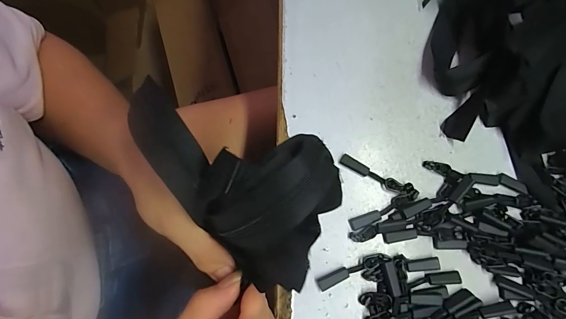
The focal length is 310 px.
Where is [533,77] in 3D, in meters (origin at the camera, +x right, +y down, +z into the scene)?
(0.191, -0.063, 0.238)

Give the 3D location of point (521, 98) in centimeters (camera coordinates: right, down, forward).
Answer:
(18.7, -4.7, 24.4)

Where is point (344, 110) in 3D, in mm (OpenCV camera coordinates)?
(53, -42, 267)

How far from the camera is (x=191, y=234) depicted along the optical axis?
0.609ft

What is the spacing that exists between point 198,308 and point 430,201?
0.601 feet

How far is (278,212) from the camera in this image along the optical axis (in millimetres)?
152

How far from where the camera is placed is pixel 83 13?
91.5cm

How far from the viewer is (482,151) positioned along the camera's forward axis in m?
0.260

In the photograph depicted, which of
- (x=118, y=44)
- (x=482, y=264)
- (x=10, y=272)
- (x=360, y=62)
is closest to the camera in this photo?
(x=10, y=272)

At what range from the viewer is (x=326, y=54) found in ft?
0.901

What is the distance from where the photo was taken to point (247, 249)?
0.583 feet

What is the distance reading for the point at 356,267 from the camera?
235 millimetres

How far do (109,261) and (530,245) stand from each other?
0.345 metres

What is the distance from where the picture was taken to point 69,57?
267 millimetres

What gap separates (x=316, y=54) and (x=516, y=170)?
7.58 inches

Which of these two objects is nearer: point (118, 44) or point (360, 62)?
point (360, 62)

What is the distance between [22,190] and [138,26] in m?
0.952

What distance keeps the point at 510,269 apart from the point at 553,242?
3.6 cm

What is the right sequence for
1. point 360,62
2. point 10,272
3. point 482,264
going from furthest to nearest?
1. point 360,62
2. point 482,264
3. point 10,272

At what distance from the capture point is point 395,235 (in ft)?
0.784

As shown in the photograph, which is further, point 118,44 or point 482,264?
point 118,44

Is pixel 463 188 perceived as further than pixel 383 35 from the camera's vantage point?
No

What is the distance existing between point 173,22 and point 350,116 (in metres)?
0.886
